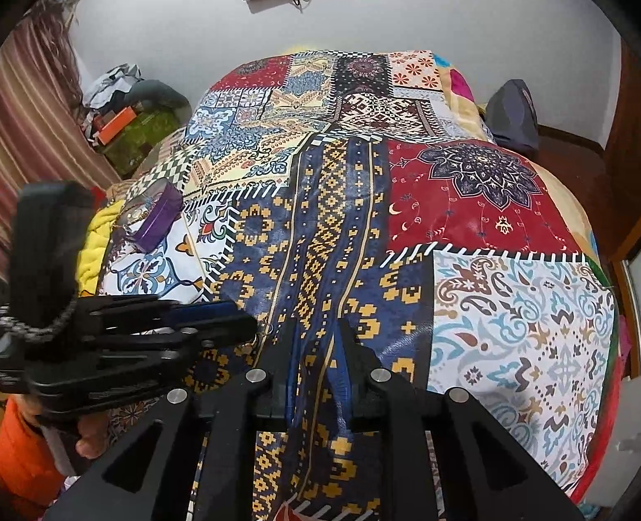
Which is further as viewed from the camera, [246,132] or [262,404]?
[246,132]

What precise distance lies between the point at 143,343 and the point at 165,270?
15.5cm

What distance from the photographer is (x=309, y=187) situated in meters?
0.234

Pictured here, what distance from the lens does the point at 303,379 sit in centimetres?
12.6

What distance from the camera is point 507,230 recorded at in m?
0.143

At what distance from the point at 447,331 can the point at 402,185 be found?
138 millimetres

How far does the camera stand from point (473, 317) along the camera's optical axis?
0.102m

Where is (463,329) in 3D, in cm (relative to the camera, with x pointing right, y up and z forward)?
(6.6, -3.1, 10.1)

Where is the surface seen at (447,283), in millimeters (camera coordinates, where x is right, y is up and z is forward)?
(66, -11, 121)

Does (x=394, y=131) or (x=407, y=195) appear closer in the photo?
(x=407, y=195)

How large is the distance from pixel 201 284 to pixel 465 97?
0.700m

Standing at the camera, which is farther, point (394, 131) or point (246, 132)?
point (394, 131)

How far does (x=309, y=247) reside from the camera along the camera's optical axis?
20.9 centimetres

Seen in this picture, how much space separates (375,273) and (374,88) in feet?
1.789

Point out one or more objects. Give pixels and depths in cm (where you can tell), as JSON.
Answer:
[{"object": "patchwork quilt", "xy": [507, 321], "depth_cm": 9.5}, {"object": "dark bag", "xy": [511, 115]}, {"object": "yellow blanket", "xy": [94, 239], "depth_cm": 44.5}, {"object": "purple heart-shaped box", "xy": [155, 216], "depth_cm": 25.2}]

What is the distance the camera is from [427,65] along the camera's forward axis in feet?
1.565

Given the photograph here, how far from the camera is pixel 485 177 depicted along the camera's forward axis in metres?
0.168

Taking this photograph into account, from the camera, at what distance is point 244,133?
0.327m
